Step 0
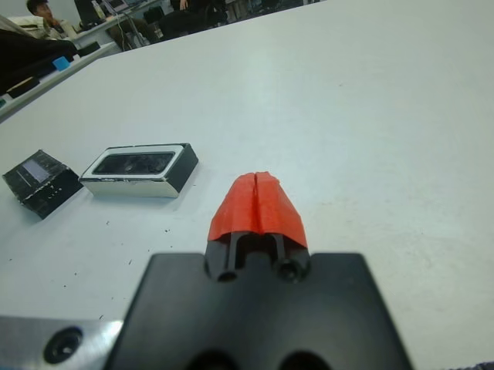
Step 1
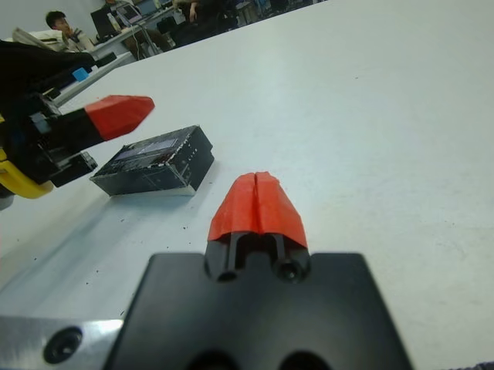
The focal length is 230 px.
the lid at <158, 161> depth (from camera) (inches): 7
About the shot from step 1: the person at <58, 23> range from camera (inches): 69
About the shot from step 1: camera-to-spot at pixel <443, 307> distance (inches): 4
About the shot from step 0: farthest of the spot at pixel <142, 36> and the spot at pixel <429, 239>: spot at pixel <142, 36>
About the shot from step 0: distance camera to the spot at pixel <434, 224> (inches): 5
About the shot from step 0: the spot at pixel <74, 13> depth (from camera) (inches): 76
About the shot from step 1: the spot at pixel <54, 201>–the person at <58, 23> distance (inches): 95
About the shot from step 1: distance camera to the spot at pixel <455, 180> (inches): 5
